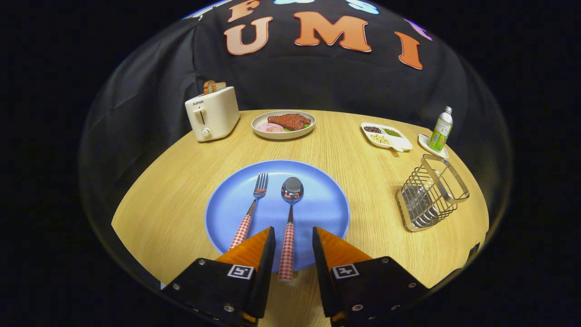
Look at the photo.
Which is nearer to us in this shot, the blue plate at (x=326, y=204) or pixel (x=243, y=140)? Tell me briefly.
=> The blue plate at (x=326, y=204) is nearer the lens.
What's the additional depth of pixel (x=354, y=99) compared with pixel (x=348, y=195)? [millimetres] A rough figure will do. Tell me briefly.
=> Pixel (x=354, y=99) is 339 millimetres farther back.
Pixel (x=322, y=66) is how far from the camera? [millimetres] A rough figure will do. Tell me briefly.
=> I'd estimate 492 millimetres.
